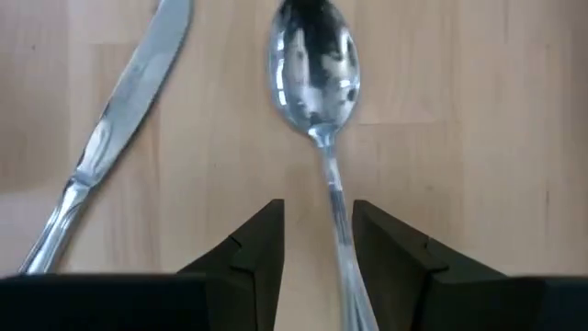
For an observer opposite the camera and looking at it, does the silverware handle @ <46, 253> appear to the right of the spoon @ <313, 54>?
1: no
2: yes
2

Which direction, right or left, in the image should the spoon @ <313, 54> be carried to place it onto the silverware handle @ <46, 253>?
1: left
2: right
1

